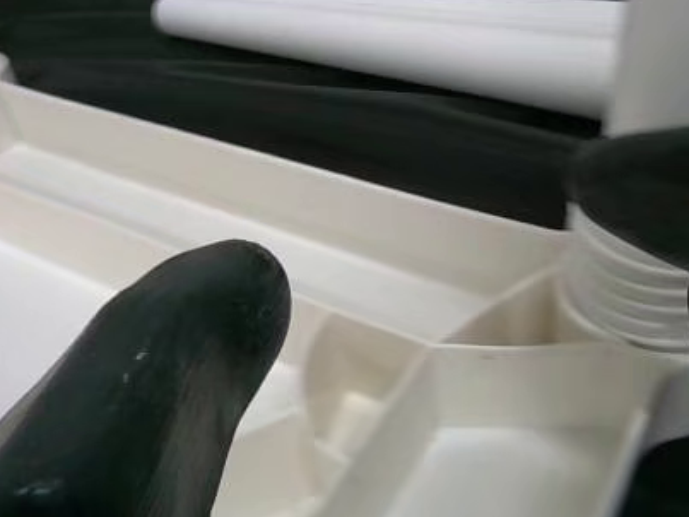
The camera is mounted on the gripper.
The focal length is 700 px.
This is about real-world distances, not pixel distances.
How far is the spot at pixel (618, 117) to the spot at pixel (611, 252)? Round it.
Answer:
4 cm
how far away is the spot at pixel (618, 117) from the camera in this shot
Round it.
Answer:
14 cm
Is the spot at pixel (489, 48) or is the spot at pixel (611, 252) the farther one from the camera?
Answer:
the spot at pixel (489, 48)
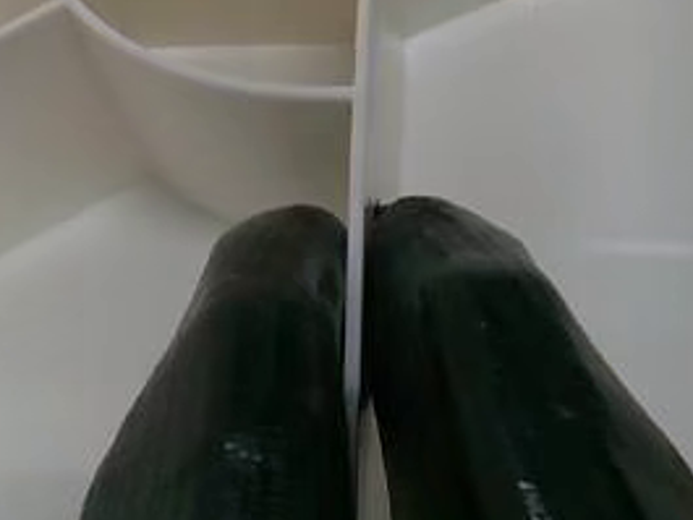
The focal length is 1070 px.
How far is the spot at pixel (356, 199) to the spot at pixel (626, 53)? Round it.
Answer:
5 cm
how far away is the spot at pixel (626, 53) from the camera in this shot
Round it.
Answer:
13 cm
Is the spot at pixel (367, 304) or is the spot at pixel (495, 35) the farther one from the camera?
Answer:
the spot at pixel (495, 35)
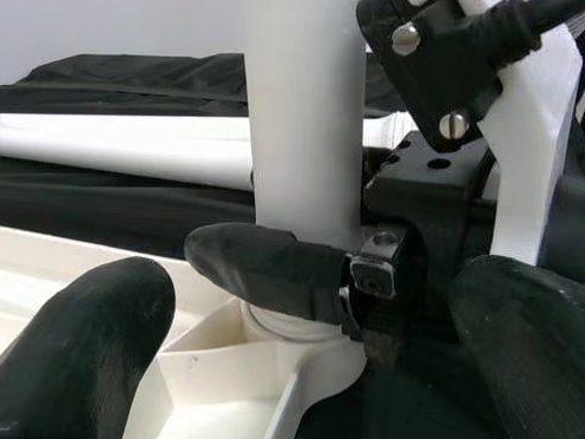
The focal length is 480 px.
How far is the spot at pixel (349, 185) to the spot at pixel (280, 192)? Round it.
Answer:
2 cm
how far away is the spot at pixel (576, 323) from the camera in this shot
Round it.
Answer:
7 cm
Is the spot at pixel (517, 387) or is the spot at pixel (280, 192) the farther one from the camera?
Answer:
the spot at pixel (280, 192)
